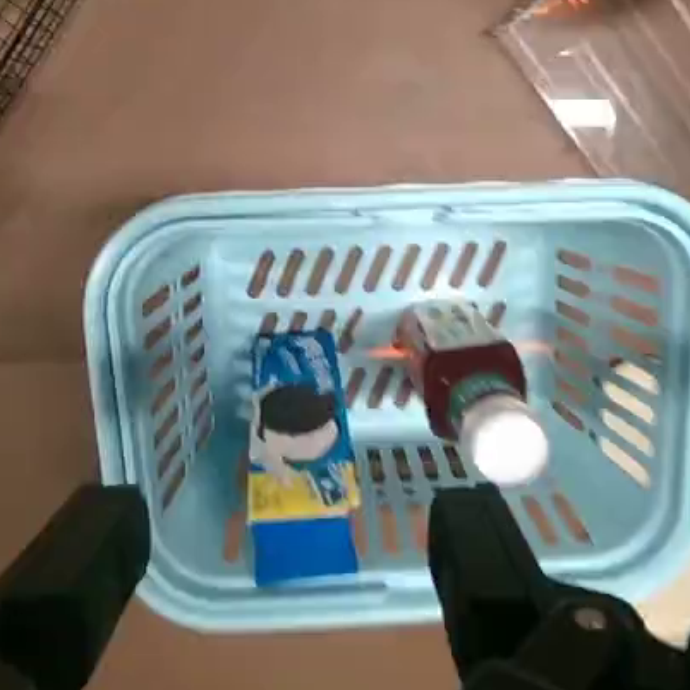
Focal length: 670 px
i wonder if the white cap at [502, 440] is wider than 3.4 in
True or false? false
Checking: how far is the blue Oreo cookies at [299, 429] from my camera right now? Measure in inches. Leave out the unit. 15.6
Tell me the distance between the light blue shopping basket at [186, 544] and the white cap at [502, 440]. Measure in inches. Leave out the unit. 7.6
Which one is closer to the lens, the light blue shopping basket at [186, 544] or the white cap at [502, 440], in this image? white cap
